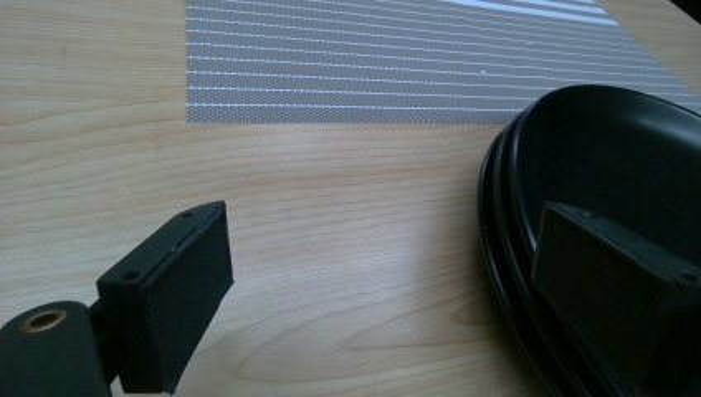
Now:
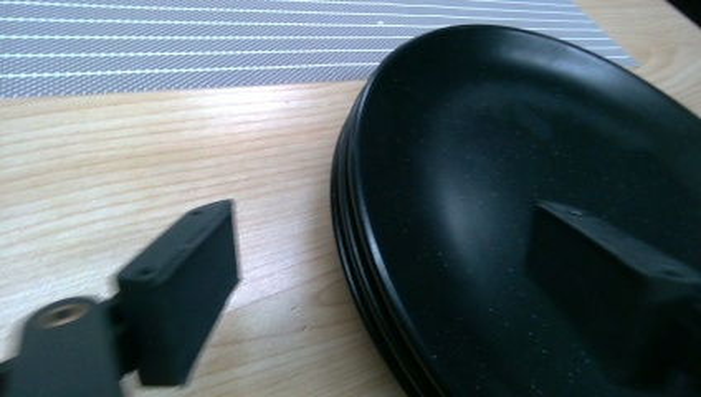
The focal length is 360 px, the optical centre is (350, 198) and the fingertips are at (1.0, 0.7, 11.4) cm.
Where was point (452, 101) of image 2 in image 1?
[573, 152]
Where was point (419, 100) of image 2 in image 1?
[548, 149]
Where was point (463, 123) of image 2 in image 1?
[582, 173]
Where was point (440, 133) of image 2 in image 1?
[565, 180]
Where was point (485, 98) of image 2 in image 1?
[599, 151]
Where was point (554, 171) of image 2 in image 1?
[667, 222]
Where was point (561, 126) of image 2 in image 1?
[669, 181]
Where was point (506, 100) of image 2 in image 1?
[618, 154]
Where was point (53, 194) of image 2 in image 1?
[244, 206]
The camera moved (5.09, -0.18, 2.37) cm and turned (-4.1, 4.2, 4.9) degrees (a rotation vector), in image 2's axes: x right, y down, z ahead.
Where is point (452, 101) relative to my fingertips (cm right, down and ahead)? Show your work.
Same point in image 1: (573, 152)
Lens distortion: small
Without the rotation = (573, 152) rotated by (4.1, -4.2, -4.9) degrees = (535, 111)
Parallax in x = 535 - 452 = 83 px
Pixels from centre = 535 - 350 = 185 px
Depth = (focal length * move right - pixels from centre * move ahead) / parallax = (360 * 5.09 - 185 * 2.37) / 83 = (1832.4 - 438.45) / 83 = 1393.95 / 83 = 16.8 cm
Right of the camera = (x - centre x) * depth / focal length = (452 - 350) * 16.8 / 360 = 4.8 cm
Down from the camera = (y - centre y) * depth / focal length = (101 - 198) * 16.8 / 360 = -4.5 cm
Offset = (right, down, depth) - fingertips = (4.8, -4.5, 16.8) - (1.0, 0.7, 11.4) = (3.8, -5.2, 5.4) cm
Between the fingers? no
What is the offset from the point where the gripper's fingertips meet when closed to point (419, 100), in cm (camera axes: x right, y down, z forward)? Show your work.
Same point in image 1: (548, 149)
Lens distortion: small
Without the rotation = (548, 149) rotated by (4.1, -4.2, -4.9) degrees = (512, 109)
Parallax in x = 512 - 419 = 93 px
Pixels from centre = 512 - 350 = 162 px
Depth = (focal length * move right - pixels from centre * move ahead) / parallax = (360 * 5.09 - 162 * 2.37) / 93 = (1832.4 - 383.94) / 93 = 1448.46 / 93 = 15.6 cm
Right of the camera = (x - centre x) * depth / focal length = (419 - 350) * 15.6 / 360 = 3.0 cm
Down from the camera = (y - centre y) * depth / focal length = (100 - 198) * 15.6 / 360 = -4.2 cm
Offset = (right, down, depth) - fingertips = (3.0, -4.2, 15.6) - (1.0, 0.7, 11.4) = (2.0, -4.9, 4.2) cm
Between the fingers? no
